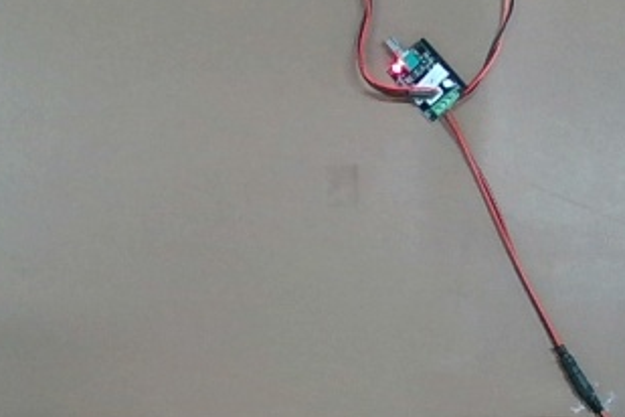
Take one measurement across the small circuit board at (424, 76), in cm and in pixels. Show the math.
Physical size ≈ 6.3 cm
Edge pixels: (393, 39), (450, 108)
Size in the image = √((450 − 393)² + (108 − 39)²) = 89 px
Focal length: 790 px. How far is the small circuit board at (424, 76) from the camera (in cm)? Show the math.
Distance = focal length × physical size / size in the image = 790 × 6.3 / 89 = 55.9 cm
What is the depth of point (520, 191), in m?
0.57
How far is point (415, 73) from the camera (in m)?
0.55
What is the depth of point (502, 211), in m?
0.58
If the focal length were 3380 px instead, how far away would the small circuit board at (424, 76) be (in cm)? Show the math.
Distance = focal length × physical size / size in the image = 3380 × 6.3 / 89 = 239.3 cm
